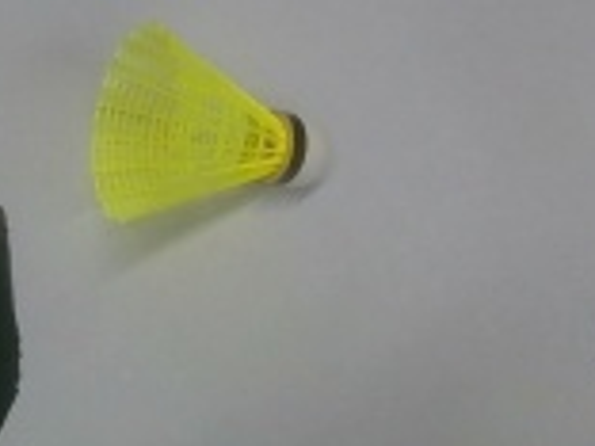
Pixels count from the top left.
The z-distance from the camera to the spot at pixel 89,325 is 26.7 centimetres.
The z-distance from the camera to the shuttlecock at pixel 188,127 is 25.0 centimetres.
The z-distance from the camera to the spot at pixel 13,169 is 27.4 centimetres.
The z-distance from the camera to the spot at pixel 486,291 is 32.8 centimetres.
